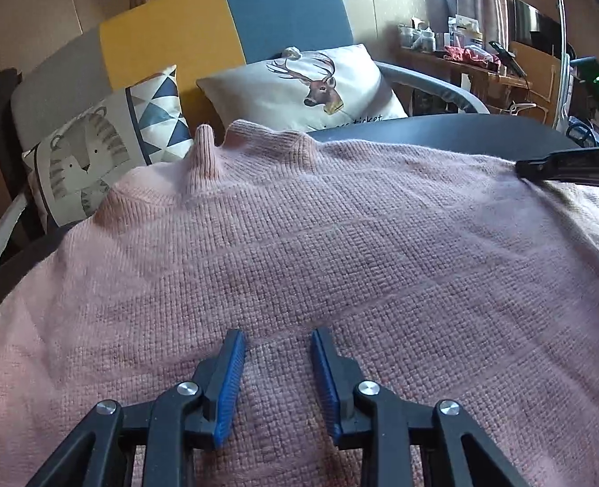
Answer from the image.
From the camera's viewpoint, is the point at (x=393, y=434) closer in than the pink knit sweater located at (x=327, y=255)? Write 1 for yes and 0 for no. 1
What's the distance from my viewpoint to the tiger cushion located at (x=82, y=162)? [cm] The camera is 50.0 cm from the tiger cushion located at (x=82, y=162).
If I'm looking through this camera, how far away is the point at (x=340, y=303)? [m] The camera is 0.131 m from the point at (x=340, y=303).
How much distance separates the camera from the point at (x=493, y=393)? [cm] 9.0 cm or so.
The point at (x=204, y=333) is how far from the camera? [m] The camera is 0.122 m from the point at (x=204, y=333).
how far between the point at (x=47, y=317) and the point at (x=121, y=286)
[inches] It's about 3.0 in.
